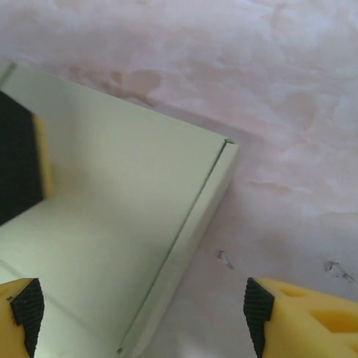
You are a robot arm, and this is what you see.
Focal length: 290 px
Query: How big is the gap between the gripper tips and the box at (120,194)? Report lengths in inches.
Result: 2.1
